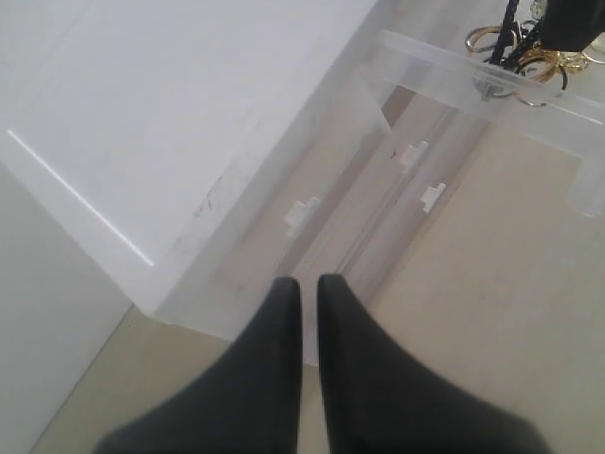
Not the pixel distance, the real one: how far is the surface at (127, 44) from the surface at (596, 159)? Answer in cm. -> 31.6 cm
Need depth of the surface at (596, 159) from the camera. Answer in cm. -> 25.5 cm
What's the depth to the surface at (94, 56)? Answer in cm. -> 37.2 cm
What's the camera depth reading for the surface at (352, 102)? Answer in cm. -> 30.3 cm
What is the Euclidean distance between the surface at (294, 196) and the surface at (94, 56)? Answer in cm. -> 20.0 cm
Estimate depth: the surface at (294, 196). Answer in cm. -> 30.5 cm
Can you tell how far the surface at (23, 99) is from the camera? Answer in cm. -> 38.6 cm
